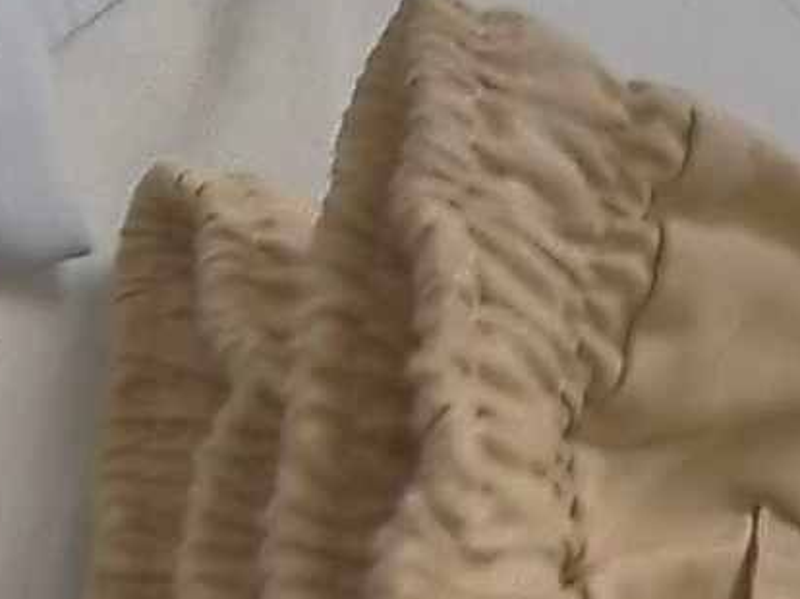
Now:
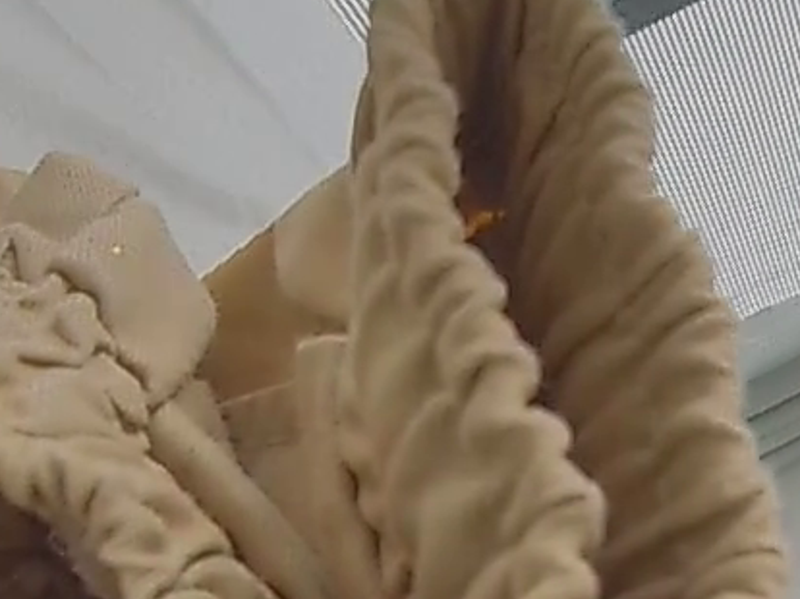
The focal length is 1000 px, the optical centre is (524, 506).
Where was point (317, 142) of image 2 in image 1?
out of view
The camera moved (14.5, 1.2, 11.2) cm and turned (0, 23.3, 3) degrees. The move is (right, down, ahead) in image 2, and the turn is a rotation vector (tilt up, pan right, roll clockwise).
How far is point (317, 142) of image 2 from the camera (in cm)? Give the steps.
Match in image 1: out of view, so can't triangulate
Depth by eye: about 71.1 cm
